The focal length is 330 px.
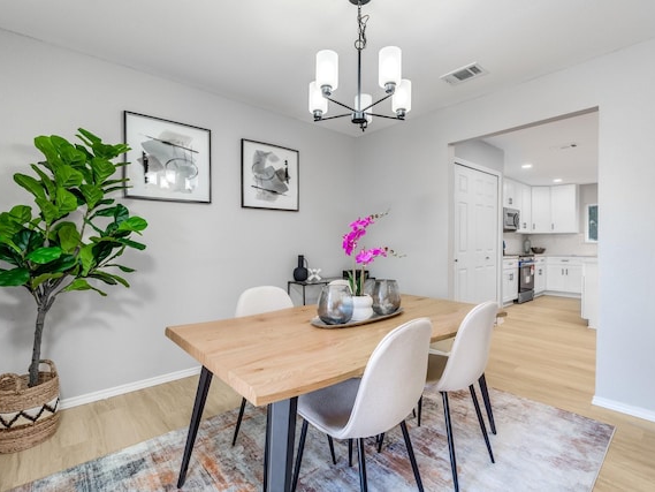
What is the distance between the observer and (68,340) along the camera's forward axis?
2.42 m

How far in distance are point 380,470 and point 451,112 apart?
3.05 metres

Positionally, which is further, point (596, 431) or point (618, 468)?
point (596, 431)

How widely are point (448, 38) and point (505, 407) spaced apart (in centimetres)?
253

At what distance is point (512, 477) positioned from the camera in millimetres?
1621

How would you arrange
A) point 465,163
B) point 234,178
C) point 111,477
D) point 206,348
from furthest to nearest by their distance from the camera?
point 465,163 → point 234,178 → point 111,477 → point 206,348

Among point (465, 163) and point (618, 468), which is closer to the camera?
point (618, 468)

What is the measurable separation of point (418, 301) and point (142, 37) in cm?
258

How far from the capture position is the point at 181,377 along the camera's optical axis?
9.63 ft

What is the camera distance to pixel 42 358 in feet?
7.69

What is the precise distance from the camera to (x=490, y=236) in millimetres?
4640

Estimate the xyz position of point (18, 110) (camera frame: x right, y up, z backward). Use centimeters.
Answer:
(-200, 88, -223)

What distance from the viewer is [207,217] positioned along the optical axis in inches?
119

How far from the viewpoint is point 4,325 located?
2.20 meters

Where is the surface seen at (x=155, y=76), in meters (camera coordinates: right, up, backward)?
(-1.39, 1.38, -2.76)

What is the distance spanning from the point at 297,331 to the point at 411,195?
249 cm

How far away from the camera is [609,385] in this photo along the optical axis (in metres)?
2.30

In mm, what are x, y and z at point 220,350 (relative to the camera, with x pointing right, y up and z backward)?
(-416, -408, -1317)

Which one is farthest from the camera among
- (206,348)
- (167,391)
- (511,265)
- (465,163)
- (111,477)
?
(511,265)

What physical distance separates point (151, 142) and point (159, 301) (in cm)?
129

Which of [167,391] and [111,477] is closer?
[111,477]

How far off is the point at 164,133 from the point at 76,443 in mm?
2225

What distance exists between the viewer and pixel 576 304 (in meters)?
5.88
